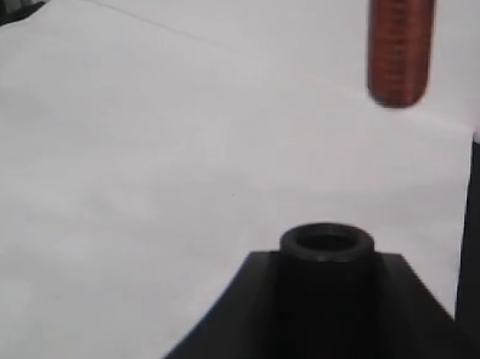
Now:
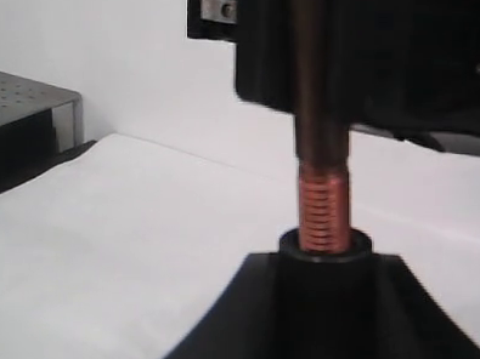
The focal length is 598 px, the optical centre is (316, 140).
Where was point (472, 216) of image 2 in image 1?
[439, 96]
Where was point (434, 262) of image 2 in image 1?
[398, 140]
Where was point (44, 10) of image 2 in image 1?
out of view
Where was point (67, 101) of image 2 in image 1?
out of view
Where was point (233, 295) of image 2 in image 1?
on the gripper
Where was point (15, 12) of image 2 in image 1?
out of view
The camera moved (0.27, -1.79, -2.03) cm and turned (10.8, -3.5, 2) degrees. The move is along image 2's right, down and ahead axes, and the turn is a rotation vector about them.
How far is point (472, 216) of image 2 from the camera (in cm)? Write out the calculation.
Same point in image 1: (439, 96)
Lens distortion: small
Without the rotation = (439, 96) rotated by (-10.8, 3.5, -2) degrees = (479, 204)
Disparity in y = 204 - 216 = -12 px
Pixels from centre = 204 - 140 = 64 px
Depth = (focal length * move down - pixels from centre * move ahead) / disparity = (598 * (-1.79) - 64 * (-2.03)) / (-12) = (-1070.42 - (-129.92)) / (-12) = -940.5 / (-12) = 78.4 cm
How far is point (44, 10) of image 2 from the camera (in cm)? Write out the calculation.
Same point in image 1: out of view, so can't triangulate
Depth by eye ≈ 83.2 cm
